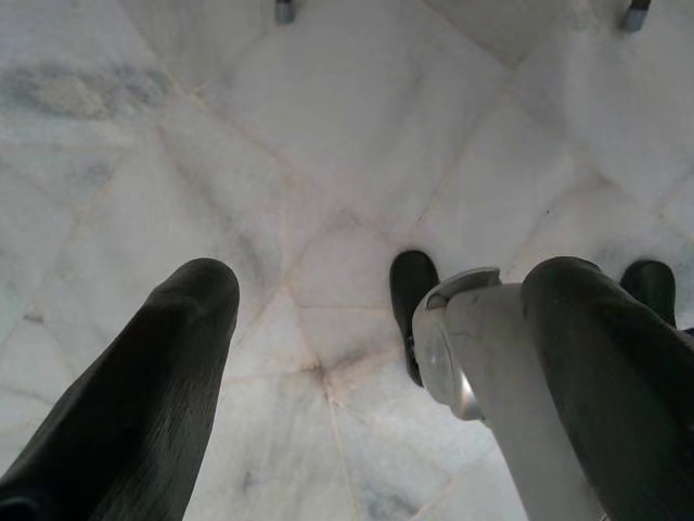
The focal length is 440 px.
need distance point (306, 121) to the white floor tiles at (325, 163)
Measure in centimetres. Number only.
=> 6.3
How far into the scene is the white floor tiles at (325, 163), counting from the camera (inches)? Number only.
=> 23.8
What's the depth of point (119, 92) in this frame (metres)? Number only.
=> 0.615
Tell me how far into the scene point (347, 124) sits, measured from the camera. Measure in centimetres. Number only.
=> 59.9
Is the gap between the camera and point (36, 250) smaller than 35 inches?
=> Yes
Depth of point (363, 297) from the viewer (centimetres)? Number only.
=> 61.6
